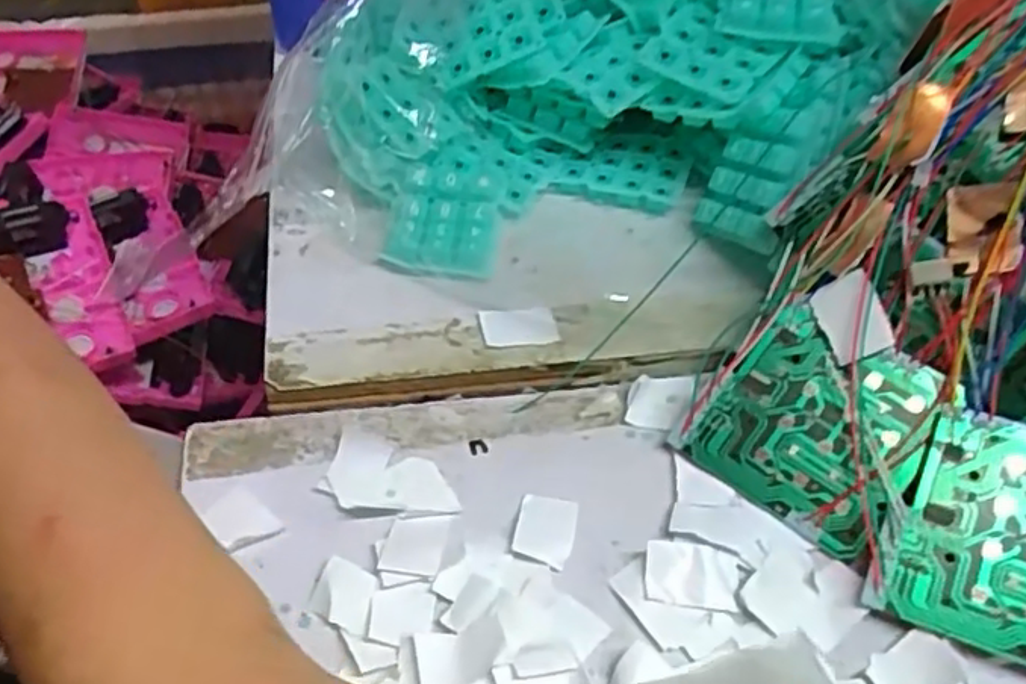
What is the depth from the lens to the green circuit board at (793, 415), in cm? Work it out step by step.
Edge pixels: (679, 437), (866, 540)
Actual size across the view ≈ 7.6 cm
Size in the image = sqrt((866 - 679)^2 + (540 - 437)^2) = 213 px
Focal length ≈ 870 px
Depth = focal length * actual size / size in the image = 870 * 7.6 / 213 = 31.0 cm
